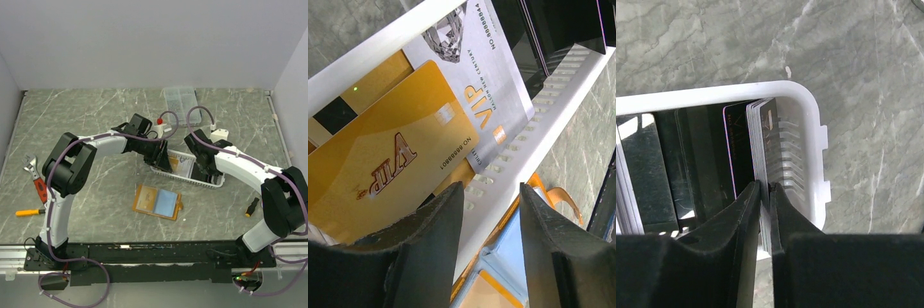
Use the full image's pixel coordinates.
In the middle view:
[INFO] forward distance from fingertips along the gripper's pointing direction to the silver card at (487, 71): 2 inches
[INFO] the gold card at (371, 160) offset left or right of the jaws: 2 inches left
